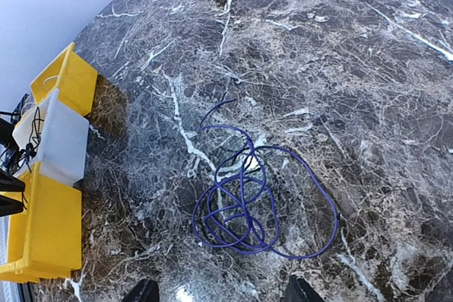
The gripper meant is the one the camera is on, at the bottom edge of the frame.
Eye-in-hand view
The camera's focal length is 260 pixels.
Tool tip moves 18 cm along its heading. Still short of the yellow bin at (x=70, y=74) afterwards?
Answer: Yes.
How far is it from the fingertips to the white bin at (x=61, y=150)?
Answer: 29.2 cm.
Give the lateral move that would center the gripper on the yellow bin at (x=70, y=74).
Answer: 23.9 cm to the left.
Looking at the wrist feed, should the fingers be moved up or down to point at the yellow bin at (x=70, y=74)?
Answer: Up.
